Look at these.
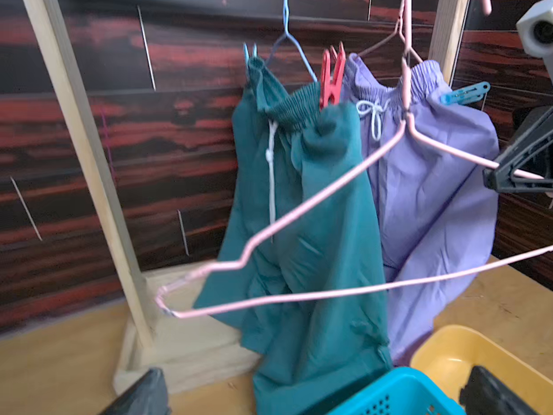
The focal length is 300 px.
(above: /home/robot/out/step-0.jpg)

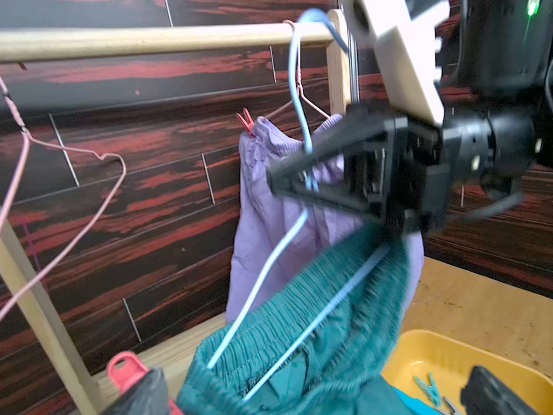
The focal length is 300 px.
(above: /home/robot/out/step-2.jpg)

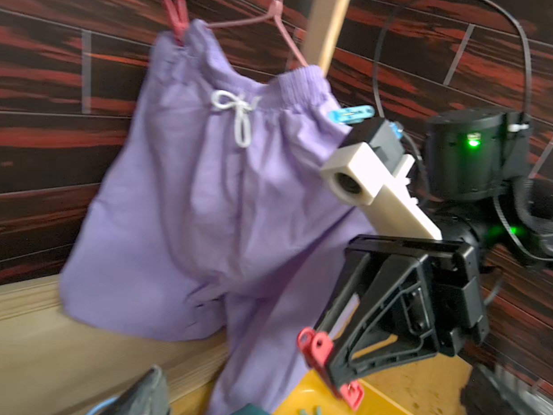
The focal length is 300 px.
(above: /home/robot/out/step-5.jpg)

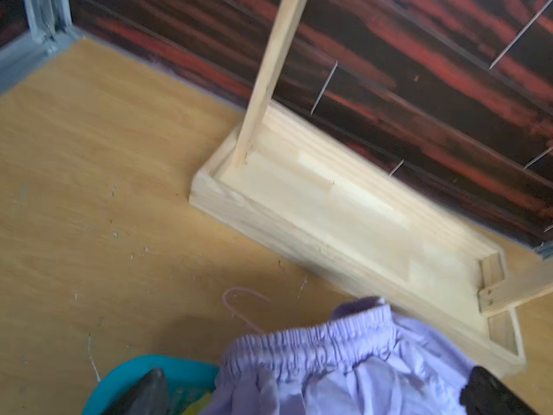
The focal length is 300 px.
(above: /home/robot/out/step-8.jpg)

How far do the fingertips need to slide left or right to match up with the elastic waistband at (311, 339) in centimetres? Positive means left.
-0.1
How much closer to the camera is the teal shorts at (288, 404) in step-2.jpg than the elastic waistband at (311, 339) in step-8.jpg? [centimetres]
3.3
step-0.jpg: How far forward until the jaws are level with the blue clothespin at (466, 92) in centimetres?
32.1
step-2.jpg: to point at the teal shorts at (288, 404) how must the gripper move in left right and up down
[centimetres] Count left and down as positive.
[1.5, 11.8]
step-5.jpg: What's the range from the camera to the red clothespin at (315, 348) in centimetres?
16.5
